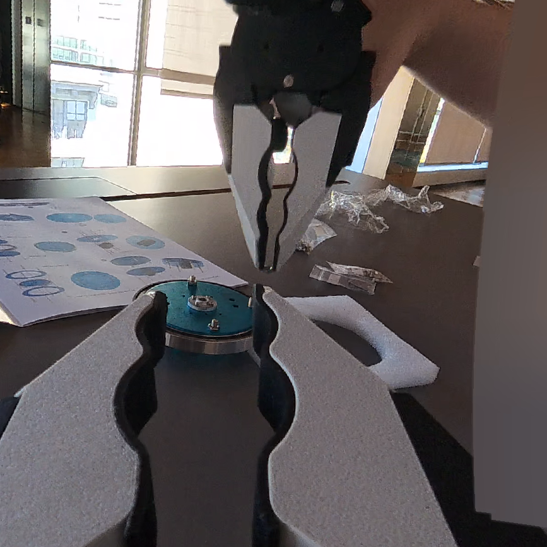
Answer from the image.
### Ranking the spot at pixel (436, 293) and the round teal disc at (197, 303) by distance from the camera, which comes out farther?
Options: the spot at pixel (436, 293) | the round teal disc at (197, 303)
the spot at pixel (436, 293)

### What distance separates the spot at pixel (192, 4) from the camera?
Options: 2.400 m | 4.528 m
4.528 m

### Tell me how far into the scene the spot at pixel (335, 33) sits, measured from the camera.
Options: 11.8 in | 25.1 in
11.8 in

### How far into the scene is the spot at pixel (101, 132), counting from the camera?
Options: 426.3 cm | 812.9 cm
426.3 cm

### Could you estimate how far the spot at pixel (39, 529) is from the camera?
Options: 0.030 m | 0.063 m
0.063 m

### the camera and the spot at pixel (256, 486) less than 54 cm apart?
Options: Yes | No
Yes

